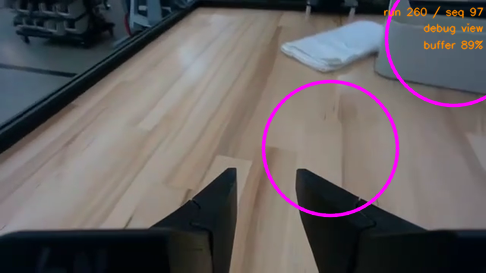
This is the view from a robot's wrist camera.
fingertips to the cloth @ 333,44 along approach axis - 40 cm
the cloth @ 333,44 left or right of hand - right
